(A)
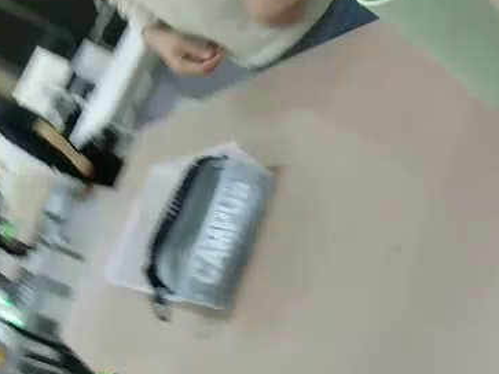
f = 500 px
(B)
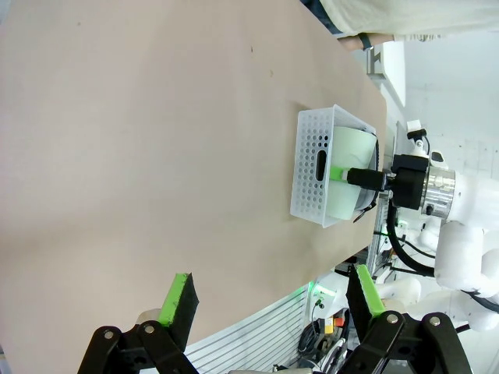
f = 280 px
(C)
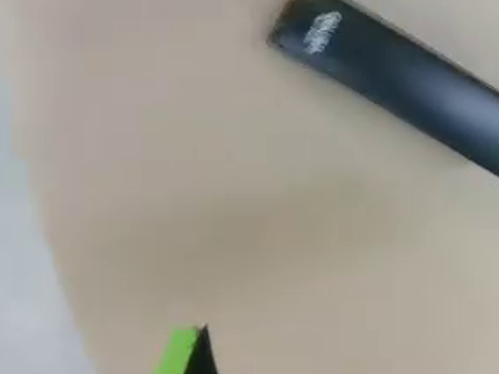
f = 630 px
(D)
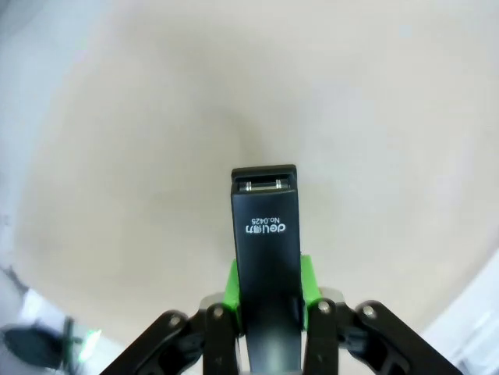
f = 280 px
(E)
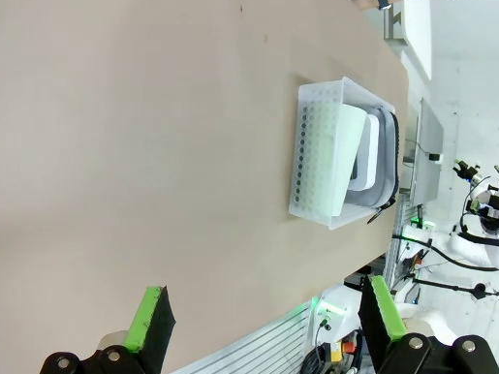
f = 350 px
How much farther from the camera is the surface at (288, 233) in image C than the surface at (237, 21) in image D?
13.1 cm
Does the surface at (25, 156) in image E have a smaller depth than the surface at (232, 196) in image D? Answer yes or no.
No
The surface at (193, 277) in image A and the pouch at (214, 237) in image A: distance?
Around 4.9 cm
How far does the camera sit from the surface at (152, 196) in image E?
Around 32.2 cm
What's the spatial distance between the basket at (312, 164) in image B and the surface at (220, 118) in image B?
Around 20.0 cm
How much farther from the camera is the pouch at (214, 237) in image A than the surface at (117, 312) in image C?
22.6 cm
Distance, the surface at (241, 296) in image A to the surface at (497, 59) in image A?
Around 37.3 cm
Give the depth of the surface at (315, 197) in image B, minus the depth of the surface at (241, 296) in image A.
-7.7 cm
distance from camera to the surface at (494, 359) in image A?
Around 27.8 cm
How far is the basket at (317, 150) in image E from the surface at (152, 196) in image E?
Around 25.5 cm
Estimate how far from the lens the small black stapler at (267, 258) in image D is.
Around 11.2 cm
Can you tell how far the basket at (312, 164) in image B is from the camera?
Around 48.4 cm
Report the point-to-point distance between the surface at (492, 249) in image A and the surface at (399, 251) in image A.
Around 8.8 cm
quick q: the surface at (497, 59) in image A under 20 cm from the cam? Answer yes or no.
No
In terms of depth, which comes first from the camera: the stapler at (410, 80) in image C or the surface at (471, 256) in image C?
The stapler at (410, 80) in image C
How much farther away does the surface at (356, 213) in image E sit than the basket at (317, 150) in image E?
Around 8.1 cm
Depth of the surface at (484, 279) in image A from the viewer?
Around 30.9 cm
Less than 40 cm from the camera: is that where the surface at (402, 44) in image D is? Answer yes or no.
Yes
